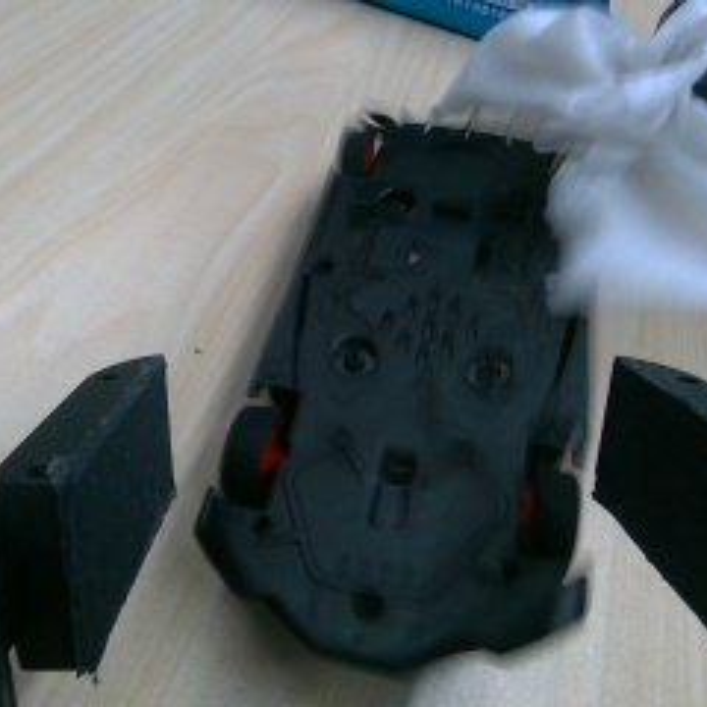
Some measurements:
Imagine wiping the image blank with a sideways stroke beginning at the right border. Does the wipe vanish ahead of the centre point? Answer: Yes
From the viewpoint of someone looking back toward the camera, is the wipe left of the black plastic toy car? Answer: Yes
